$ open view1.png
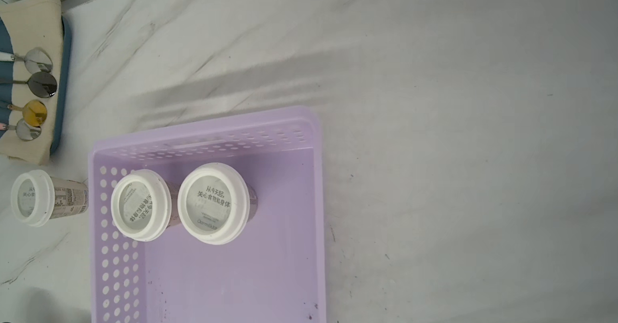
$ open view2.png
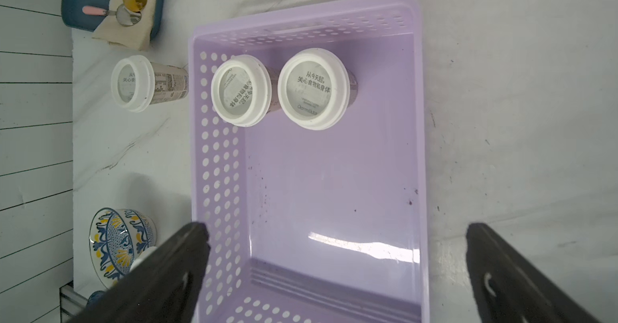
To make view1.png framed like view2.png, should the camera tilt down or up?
down

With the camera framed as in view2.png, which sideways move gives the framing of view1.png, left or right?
right

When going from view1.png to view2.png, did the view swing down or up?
down

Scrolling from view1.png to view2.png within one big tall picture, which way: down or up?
down

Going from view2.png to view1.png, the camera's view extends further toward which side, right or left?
right

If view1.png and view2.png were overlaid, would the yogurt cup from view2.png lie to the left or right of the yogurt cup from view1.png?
right

